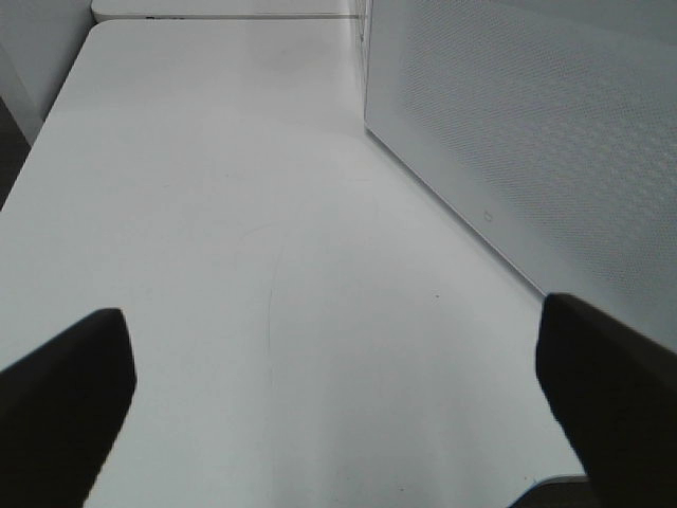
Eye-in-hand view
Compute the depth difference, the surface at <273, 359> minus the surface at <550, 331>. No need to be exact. ~253 mm
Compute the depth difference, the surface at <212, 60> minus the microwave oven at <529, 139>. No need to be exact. ~276 mm
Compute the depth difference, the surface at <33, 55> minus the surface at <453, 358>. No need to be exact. ~170 mm
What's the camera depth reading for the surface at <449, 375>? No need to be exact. ~366 mm
